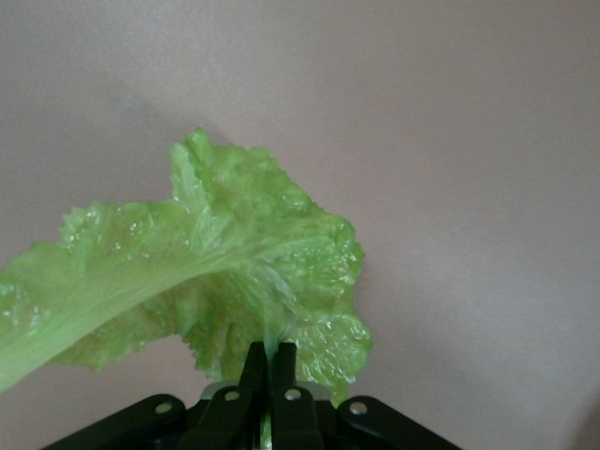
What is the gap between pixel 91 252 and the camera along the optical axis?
0.133 m

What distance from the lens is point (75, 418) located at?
0.854 ft

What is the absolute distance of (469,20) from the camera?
24.6cm

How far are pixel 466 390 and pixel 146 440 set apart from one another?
0.790ft

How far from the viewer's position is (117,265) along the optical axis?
0.132 meters

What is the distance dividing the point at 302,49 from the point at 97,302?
189mm

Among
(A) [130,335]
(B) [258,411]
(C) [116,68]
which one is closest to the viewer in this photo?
(B) [258,411]

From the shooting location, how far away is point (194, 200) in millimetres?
143

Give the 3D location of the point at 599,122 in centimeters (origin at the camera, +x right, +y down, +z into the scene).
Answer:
(19.5, -6.7, 25.7)

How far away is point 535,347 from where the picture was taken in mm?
272

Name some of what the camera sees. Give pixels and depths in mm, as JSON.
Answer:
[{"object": "leaf", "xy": [222, 278], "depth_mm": 151}]

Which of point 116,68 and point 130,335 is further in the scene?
point 116,68

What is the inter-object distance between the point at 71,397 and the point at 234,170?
0.216 m

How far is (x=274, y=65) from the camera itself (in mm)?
242

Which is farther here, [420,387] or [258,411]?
[420,387]

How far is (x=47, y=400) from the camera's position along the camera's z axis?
0.847ft

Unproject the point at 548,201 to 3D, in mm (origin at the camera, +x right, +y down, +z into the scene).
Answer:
(166, -15, 262)

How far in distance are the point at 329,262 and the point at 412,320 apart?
5.34 inches
